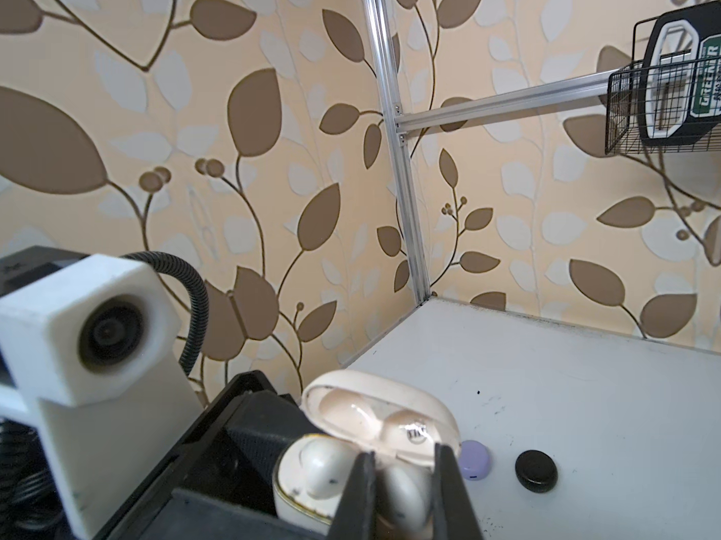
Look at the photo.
**Estimate the distance from the camera to the open cream charging case at x=376, y=418.**
Roughly 10.8 cm from the viewpoint.

**From this vantage point, how far off is the white earbud at x=399, y=502?**
9.3 cm, roughly.

**farther from camera: the spot at pixel x=28, y=413 than the spot at pixel x=15, y=204? (yes/no)**
No

